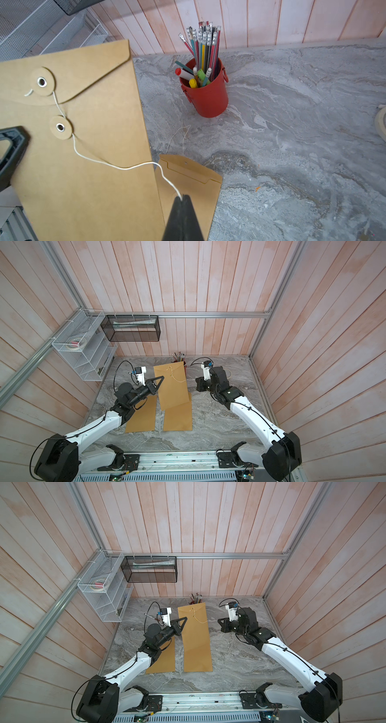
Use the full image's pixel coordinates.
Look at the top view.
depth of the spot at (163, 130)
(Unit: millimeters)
435 mm
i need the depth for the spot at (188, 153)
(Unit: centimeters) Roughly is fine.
37 cm
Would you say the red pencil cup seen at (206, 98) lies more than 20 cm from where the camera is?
Yes
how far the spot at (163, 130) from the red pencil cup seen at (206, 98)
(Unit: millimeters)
174 mm
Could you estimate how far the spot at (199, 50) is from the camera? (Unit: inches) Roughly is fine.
11 in
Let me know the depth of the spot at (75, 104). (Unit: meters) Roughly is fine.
0.13 m
